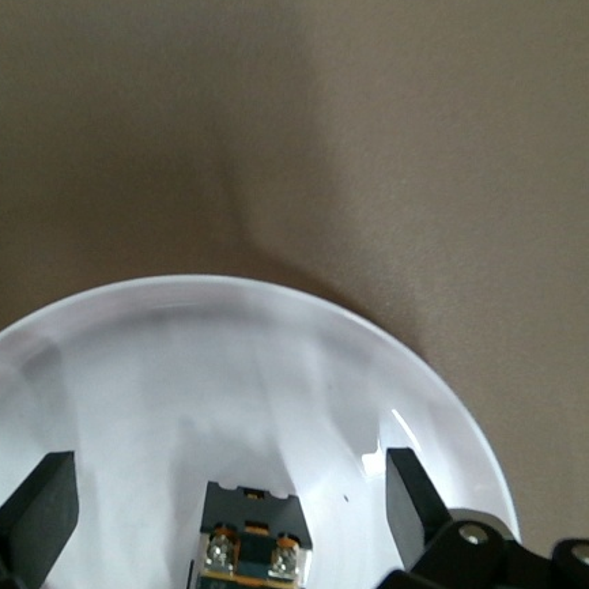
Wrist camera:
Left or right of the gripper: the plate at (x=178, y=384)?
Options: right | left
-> left
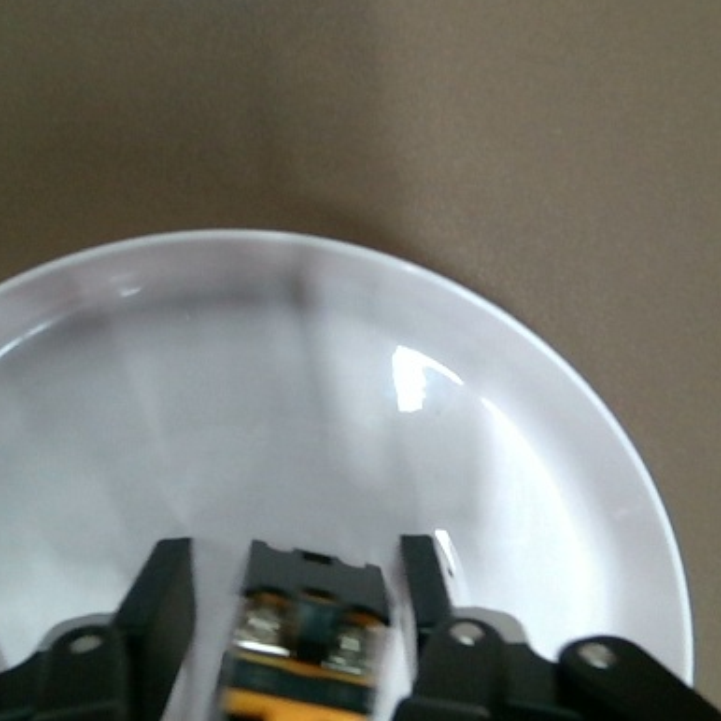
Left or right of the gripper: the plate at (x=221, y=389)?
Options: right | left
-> left
